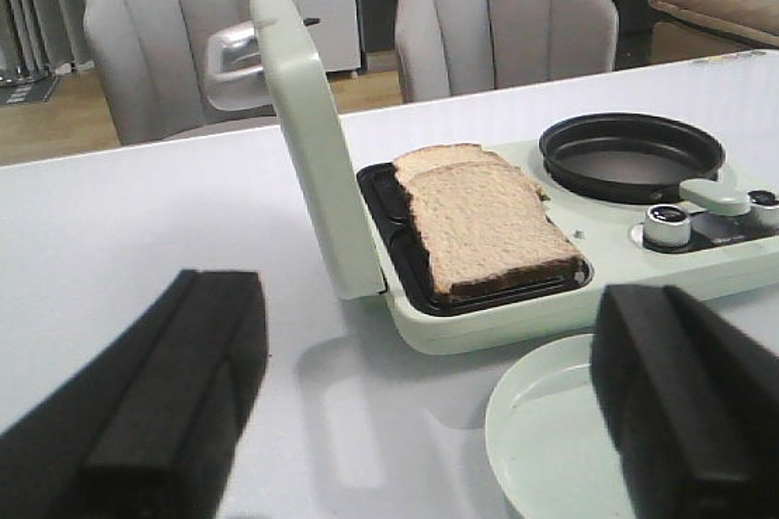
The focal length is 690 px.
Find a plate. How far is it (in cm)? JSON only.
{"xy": [549, 448], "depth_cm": 42.2}
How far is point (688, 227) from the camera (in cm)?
51.8
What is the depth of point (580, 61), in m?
1.46
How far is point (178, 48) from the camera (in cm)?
167.4
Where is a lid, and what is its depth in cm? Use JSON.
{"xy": [294, 69], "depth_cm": 36.7}
